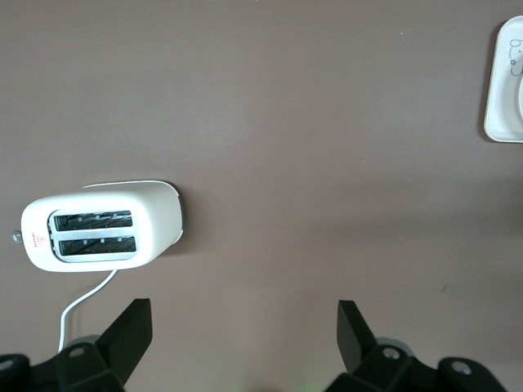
<question>How far forward is the toaster located at 102,225, measured from the fingertips along where the gripper points? (Unit: centimetres)</question>
<answer>Still 36.3cm.</answer>
<question>In this wrist-cam shot, is the toaster located at 102,225 right of the fingers? Write 1 for yes and 0 for no.</question>
<answer>0</answer>
